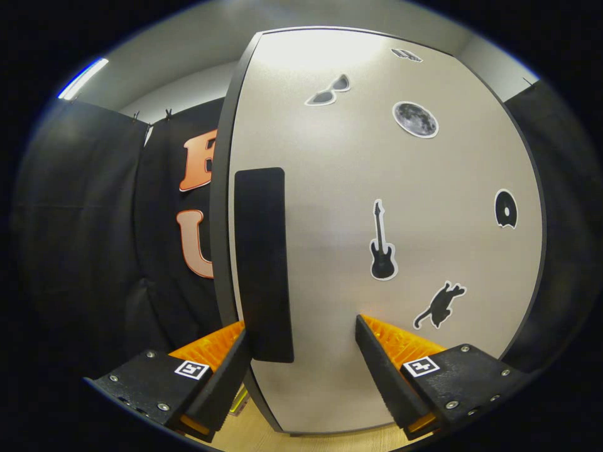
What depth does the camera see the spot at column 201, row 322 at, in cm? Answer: Its depth is about 78 cm.
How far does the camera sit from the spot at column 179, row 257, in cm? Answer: Roughly 84 cm.
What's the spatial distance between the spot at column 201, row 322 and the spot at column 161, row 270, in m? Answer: roughly 0.34 m
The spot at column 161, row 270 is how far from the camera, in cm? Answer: That's 79 cm.
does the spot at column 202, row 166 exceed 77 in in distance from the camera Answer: no
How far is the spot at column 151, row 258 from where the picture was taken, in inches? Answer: Roughly 31 in.
